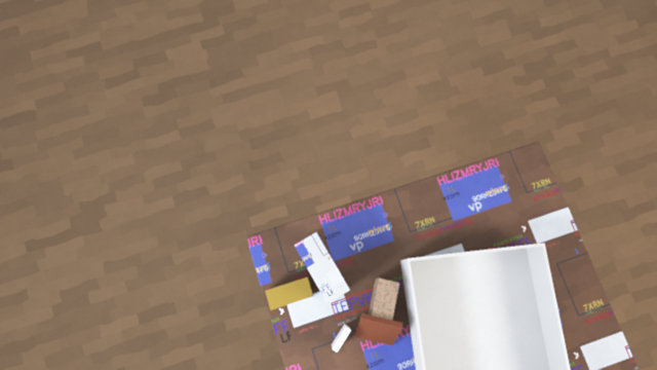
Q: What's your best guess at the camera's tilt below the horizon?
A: 78°
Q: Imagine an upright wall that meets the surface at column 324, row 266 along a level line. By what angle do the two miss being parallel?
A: 90°
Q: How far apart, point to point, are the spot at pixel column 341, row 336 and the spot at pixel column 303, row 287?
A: 130 mm
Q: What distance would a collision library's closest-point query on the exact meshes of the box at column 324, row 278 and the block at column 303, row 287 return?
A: 10 mm
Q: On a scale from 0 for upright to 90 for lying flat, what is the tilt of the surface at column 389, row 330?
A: 33°
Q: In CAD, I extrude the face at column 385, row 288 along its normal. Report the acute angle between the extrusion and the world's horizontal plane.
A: 90°
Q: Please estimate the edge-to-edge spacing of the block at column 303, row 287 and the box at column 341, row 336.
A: 92 mm
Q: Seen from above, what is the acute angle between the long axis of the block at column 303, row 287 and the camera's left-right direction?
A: 18°
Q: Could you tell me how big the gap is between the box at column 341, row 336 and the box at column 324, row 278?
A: 61 mm
